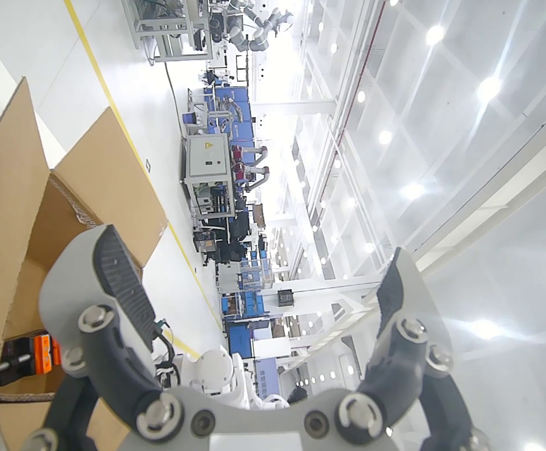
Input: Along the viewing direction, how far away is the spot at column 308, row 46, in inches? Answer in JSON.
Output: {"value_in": 264.9}
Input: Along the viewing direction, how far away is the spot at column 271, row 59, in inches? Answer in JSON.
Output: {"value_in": 264.8}
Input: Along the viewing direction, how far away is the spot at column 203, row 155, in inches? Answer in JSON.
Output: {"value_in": 188.5}
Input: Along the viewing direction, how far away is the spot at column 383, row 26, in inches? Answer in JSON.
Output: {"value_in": 190.0}
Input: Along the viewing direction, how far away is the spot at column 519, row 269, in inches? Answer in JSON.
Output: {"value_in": 115.4}
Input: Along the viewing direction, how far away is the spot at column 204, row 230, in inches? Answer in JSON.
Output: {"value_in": 207.4}
